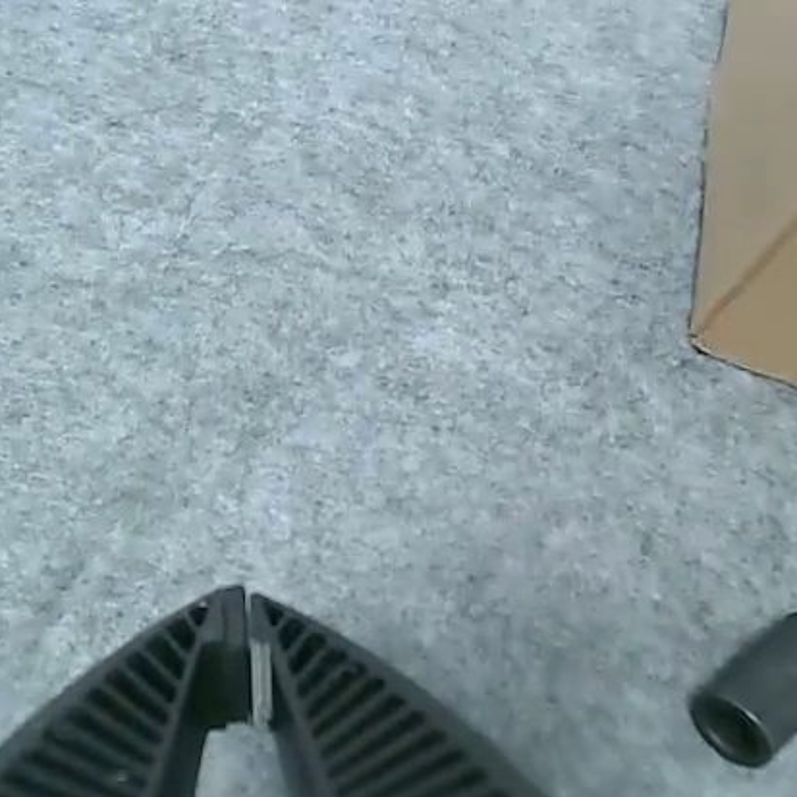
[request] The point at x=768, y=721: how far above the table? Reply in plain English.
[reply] Its height is 0.6 inches.
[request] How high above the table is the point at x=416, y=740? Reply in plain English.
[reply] Its height is 3.3 inches.
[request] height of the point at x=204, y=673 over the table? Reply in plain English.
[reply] It's 2.4 inches up.
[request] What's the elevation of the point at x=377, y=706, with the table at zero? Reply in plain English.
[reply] It's 3.1 inches up.
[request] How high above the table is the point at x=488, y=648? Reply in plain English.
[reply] It's 0.0 inches up.
